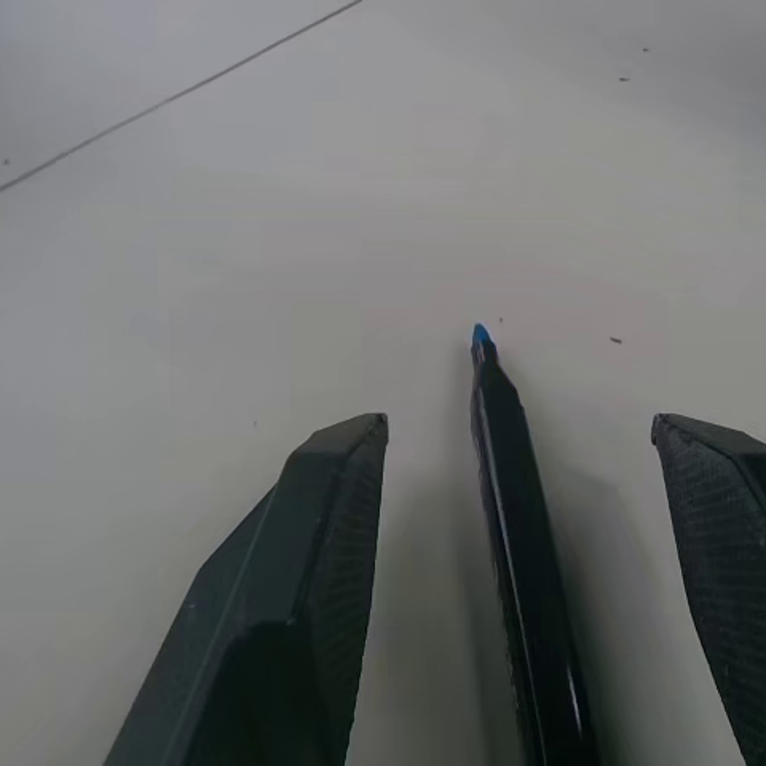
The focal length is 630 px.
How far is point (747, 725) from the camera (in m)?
0.07
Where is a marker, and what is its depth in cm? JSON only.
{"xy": [516, 543], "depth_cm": 10.4}
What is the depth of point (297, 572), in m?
0.06
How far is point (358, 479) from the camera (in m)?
0.09
